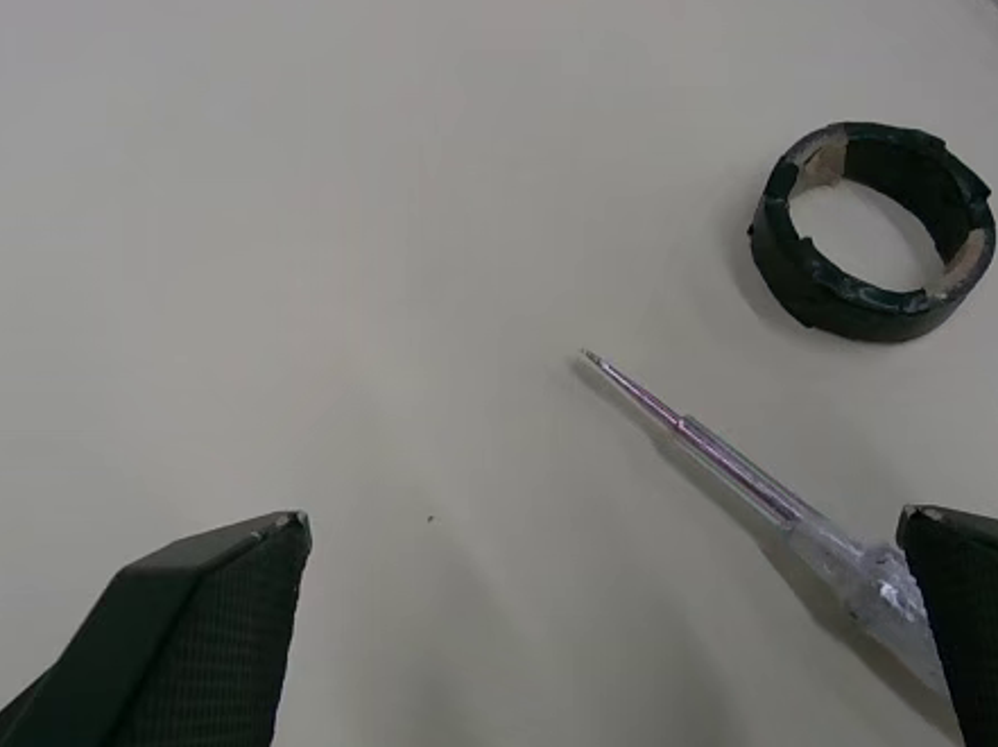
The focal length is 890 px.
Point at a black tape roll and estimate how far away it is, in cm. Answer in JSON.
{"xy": [906, 166], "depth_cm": 16.7}
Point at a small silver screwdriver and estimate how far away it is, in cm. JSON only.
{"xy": [870, 576], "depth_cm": 13.4}
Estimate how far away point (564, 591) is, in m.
0.139
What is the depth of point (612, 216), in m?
0.168
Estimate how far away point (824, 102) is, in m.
0.181
